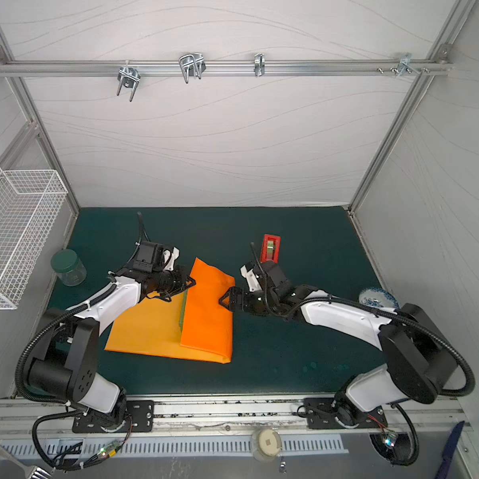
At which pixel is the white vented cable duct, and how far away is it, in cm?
(35, 447), 67.7 cm
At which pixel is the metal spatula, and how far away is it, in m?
(33, 472), 0.670 m
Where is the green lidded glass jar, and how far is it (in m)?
(66, 264), 0.931 m
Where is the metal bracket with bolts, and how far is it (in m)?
(405, 66), 0.788 m
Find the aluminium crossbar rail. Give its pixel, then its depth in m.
(0, 68), 0.793 m
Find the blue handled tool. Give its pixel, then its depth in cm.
(452, 442), 72.0 cm
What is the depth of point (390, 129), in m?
0.997
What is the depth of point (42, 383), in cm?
44.7
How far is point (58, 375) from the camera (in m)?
0.444
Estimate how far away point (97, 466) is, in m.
0.678
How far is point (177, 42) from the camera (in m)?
0.794
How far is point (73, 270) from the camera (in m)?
0.942
